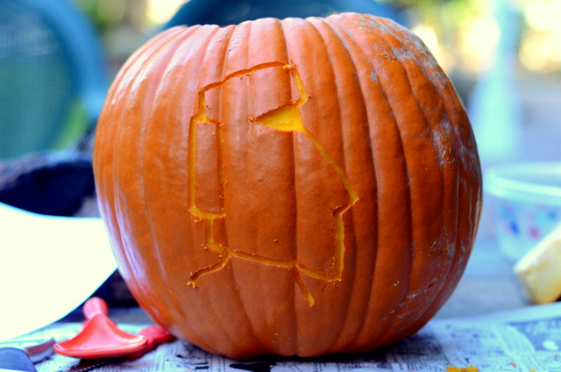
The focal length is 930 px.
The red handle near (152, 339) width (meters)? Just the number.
0.020
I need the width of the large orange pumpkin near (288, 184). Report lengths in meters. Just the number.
0.316
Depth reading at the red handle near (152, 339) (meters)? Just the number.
0.842
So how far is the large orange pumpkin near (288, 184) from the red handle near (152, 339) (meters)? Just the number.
0.215
